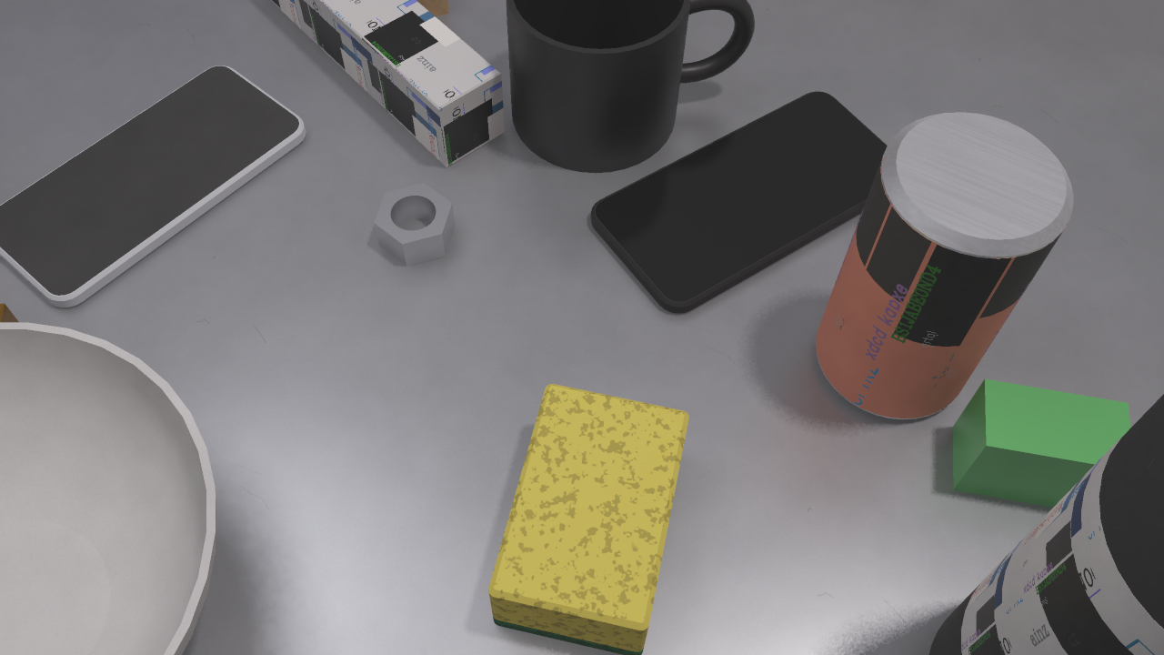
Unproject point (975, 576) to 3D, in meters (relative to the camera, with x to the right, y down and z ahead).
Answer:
(0.154, 0.097, 0.414)

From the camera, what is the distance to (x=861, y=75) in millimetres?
565

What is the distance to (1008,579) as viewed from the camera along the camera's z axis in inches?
12.77

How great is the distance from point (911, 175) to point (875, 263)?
0.037 m

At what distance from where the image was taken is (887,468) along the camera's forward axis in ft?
1.438

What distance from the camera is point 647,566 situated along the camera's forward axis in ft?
1.234

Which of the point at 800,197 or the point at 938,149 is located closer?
the point at 938,149

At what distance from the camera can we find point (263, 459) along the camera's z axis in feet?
1.429

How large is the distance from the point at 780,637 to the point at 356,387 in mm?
202

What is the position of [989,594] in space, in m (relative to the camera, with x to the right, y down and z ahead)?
(0.131, 0.086, 0.340)

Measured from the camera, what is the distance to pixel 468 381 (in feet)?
1.501

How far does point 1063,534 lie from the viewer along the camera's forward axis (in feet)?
0.944

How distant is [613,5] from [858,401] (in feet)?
0.780

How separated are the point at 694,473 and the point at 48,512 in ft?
0.843

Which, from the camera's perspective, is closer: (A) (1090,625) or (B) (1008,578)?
(A) (1090,625)

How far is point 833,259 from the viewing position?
49.7 cm

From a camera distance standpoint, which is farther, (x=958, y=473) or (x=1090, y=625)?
(x=958, y=473)

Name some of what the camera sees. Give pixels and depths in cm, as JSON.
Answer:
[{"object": "sponge", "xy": [589, 520], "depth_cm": 38.5}, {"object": "can", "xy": [939, 260], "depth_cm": 36.0}]
